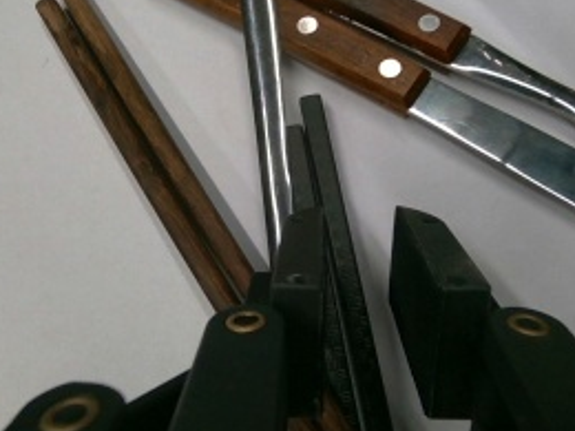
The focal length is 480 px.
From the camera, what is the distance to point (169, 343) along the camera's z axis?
0.400 ft

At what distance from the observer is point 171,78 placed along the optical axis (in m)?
0.148

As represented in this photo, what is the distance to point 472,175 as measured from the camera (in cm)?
12.4

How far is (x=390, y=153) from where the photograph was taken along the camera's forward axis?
0.129 m

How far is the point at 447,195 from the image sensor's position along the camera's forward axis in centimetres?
12.3

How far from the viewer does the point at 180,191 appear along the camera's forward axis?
0.426ft

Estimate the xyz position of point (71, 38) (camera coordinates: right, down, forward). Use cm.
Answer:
(-6.7, -5.6, 15.3)

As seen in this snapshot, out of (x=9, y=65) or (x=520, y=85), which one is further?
(x=9, y=65)

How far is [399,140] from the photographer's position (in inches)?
5.12

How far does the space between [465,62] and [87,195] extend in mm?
111

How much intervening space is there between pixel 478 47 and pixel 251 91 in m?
0.064

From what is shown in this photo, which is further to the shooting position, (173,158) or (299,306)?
(173,158)

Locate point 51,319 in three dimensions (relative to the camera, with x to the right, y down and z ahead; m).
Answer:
(-0.061, 0.027, 0.129)

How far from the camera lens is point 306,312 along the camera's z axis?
71mm

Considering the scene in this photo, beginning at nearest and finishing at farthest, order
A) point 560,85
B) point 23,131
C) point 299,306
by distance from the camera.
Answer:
point 299,306 → point 560,85 → point 23,131

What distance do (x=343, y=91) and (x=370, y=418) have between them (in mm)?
87

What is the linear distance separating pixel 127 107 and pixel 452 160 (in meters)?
0.094
